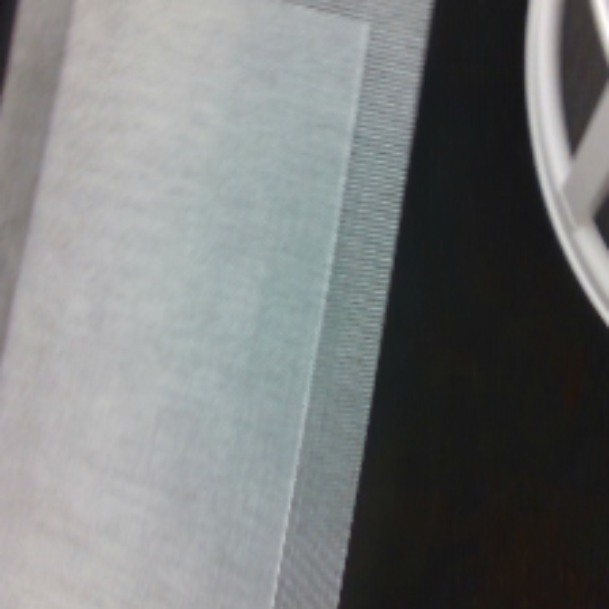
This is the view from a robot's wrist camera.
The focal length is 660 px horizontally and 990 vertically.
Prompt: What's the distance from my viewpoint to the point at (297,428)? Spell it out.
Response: Forty-six centimetres.

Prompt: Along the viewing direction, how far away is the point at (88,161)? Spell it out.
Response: Fifty centimetres.

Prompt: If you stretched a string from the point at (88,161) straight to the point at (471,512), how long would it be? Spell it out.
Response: Thirty-two centimetres.

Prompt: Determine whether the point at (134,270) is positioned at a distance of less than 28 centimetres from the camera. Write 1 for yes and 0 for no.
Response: 0

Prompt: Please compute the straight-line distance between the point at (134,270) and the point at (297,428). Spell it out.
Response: Fourteen centimetres.

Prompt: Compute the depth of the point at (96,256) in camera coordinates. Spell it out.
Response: Forty-nine centimetres.

